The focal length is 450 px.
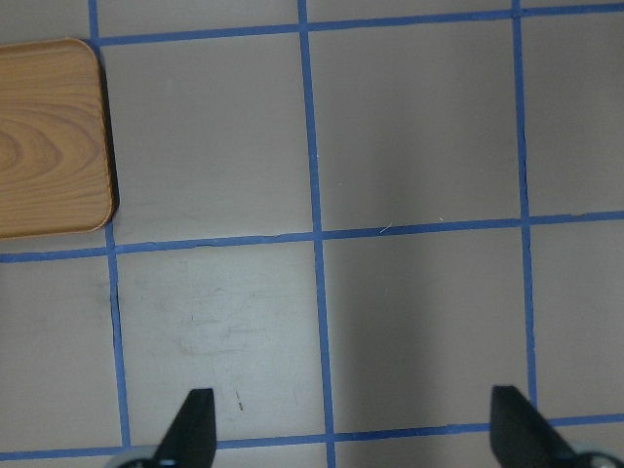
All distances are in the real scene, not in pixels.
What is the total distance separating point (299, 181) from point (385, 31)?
197 millimetres

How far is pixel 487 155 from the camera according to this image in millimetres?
518

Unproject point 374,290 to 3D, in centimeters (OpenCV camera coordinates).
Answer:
(6.8, 6.6, 52.4)

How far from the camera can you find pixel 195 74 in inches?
20.33

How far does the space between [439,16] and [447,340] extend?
1.224 feet

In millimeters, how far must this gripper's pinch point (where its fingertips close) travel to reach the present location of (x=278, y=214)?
374

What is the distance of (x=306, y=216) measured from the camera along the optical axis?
0.52 m

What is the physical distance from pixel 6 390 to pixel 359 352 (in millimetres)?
420

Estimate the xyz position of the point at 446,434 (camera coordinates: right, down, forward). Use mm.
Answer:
(153, 237, 530)

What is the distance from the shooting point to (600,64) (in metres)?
0.51

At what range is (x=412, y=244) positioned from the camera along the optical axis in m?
0.52

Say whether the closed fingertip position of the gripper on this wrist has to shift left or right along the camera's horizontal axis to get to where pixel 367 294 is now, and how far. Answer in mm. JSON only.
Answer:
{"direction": "right", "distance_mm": 47}

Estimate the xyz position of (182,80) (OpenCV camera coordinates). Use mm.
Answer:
(-153, -175, 517)

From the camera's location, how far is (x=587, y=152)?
1.695 ft

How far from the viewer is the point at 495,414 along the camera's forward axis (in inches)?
5.61

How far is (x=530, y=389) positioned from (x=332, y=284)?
26.3 cm

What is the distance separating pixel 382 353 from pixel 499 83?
33.9 cm

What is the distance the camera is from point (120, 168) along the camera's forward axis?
52.1cm

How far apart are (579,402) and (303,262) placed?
14.29 inches

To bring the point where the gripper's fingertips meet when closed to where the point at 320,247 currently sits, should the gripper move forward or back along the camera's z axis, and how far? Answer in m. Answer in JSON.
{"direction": "forward", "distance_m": 0.362}

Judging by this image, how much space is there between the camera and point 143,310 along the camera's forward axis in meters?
0.53

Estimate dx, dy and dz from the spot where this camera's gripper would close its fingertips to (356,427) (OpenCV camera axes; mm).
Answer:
(35, 170, 369)
